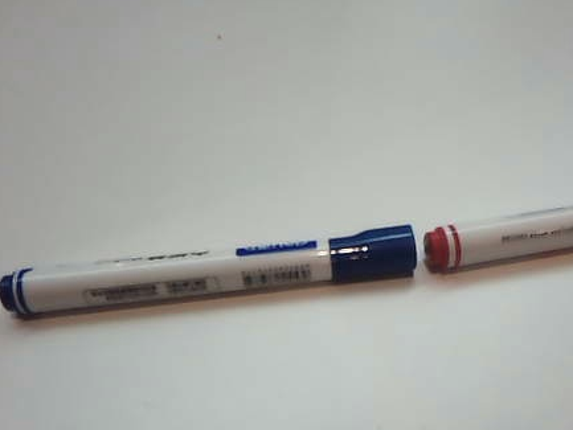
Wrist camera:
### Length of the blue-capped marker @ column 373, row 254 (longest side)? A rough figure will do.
14 cm.

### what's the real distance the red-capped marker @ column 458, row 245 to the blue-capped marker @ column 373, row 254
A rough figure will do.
3 cm.

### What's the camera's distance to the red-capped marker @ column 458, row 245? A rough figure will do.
21 cm.

